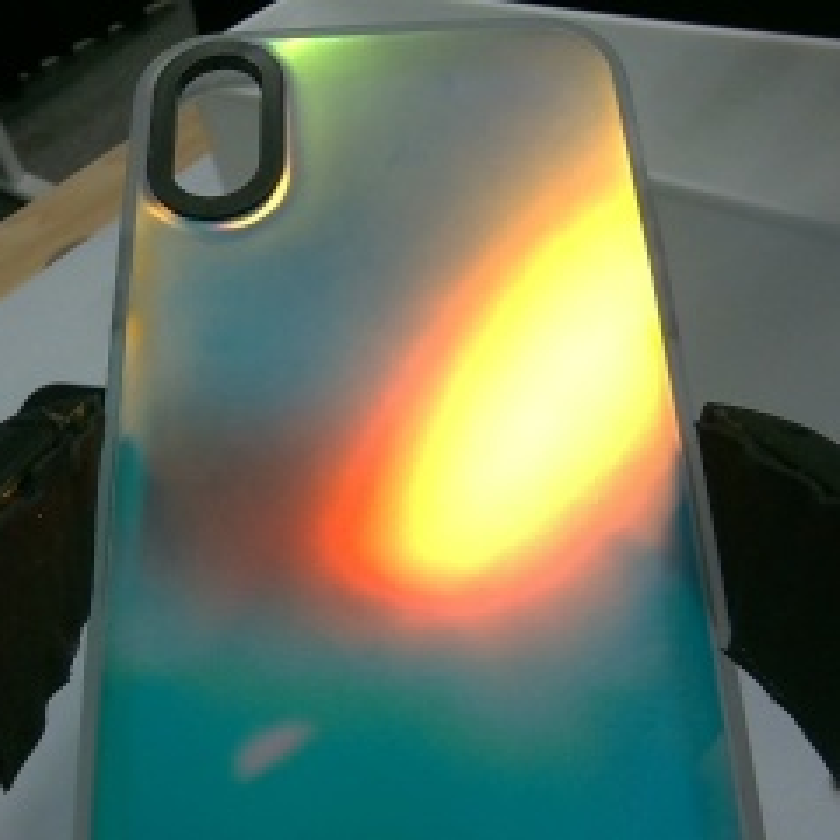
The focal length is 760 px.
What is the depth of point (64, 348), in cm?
33.3
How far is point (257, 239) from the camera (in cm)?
8.7
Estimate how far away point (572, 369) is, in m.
0.083
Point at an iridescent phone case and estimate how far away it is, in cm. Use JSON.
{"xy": [404, 645], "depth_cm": 7.5}
